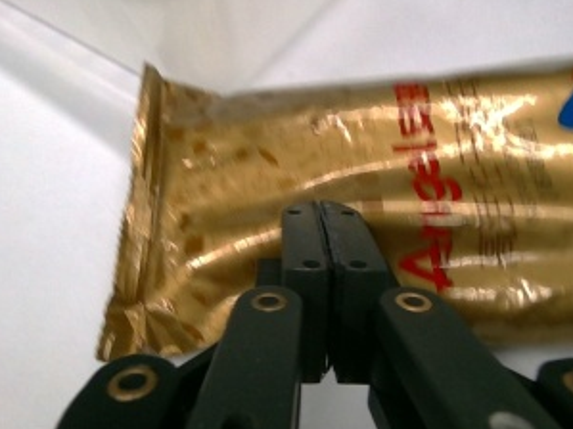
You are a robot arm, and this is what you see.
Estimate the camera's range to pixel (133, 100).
17.9 centimeters
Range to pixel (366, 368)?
8.1 centimeters
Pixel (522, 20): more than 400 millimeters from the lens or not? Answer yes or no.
no
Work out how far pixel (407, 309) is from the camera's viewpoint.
7.0 centimeters
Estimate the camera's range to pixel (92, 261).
14.5 centimeters
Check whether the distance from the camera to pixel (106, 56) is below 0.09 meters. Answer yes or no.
no
